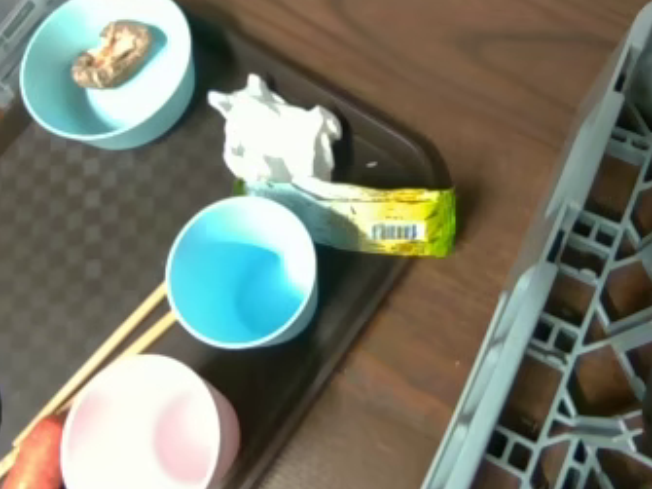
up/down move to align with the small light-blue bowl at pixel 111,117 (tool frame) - down 3.4 in
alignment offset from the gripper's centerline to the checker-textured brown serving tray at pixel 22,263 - left 8.1 in; down 6.4 in
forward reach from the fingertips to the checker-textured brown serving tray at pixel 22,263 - 11.3 in
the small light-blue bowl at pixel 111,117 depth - 18.2 in
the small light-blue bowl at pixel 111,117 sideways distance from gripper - left 6.2 in
